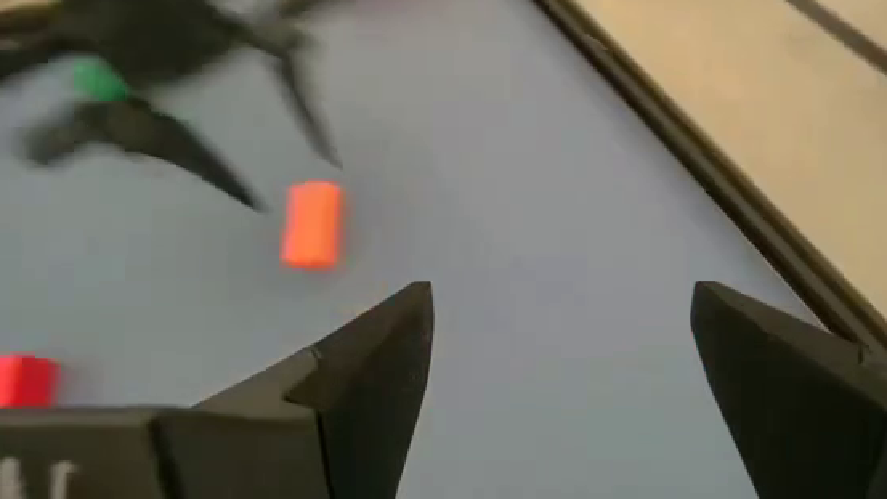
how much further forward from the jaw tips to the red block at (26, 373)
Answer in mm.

164 mm from the fingertips.

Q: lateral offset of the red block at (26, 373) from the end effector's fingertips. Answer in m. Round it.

I'd say 0.31 m to the left.

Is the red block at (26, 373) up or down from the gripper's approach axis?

You'd move down.

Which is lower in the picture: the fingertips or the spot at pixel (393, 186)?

The fingertips are lower in the picture.

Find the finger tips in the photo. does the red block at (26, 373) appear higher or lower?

In the photo, the red block at (26, 373) appears lower than the finger tips.

